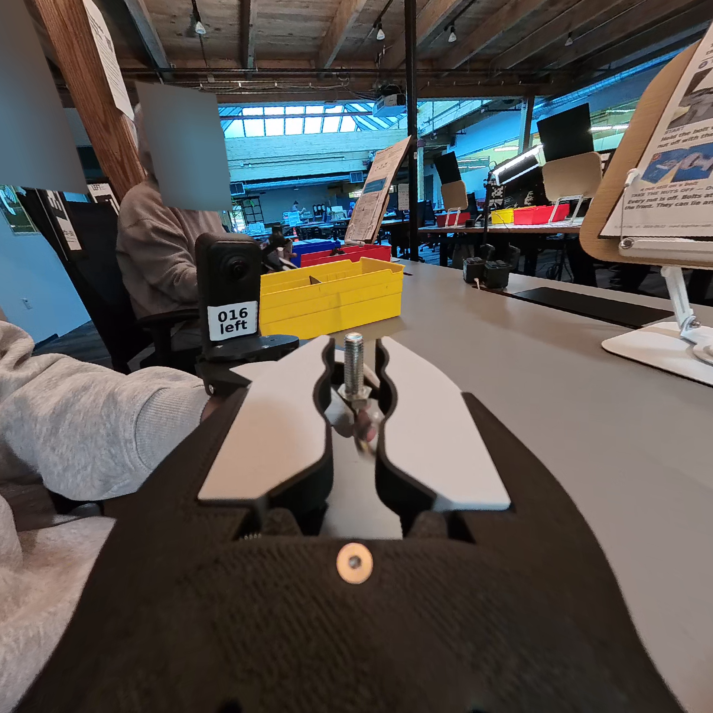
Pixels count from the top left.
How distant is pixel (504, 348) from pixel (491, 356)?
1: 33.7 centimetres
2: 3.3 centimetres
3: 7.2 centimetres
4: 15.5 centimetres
2
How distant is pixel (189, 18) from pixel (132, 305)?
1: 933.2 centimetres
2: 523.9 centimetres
2
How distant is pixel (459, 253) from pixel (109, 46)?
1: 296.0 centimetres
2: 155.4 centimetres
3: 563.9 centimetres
1
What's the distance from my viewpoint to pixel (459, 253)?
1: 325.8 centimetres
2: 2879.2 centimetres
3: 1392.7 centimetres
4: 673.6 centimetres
1
